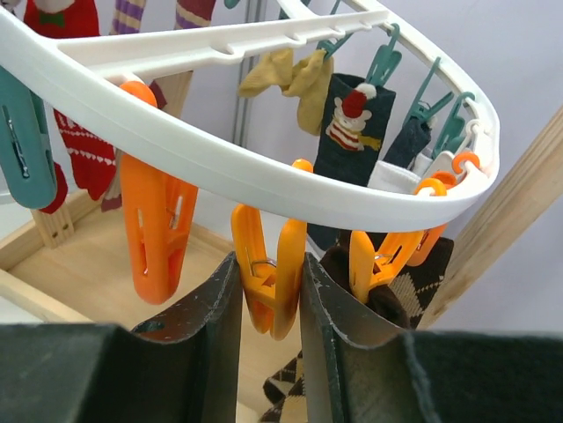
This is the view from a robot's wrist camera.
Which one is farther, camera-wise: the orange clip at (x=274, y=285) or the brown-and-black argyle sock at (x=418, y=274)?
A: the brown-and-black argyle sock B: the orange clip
A: the brown-and-black argyle sock
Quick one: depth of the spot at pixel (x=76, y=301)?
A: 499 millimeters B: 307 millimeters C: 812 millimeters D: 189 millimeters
A: 499 millimeters
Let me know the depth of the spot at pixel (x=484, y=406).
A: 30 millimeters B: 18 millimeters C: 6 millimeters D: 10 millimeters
A: 30 millimeters
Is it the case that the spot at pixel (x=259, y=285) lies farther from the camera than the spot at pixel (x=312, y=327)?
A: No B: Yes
B: Yes
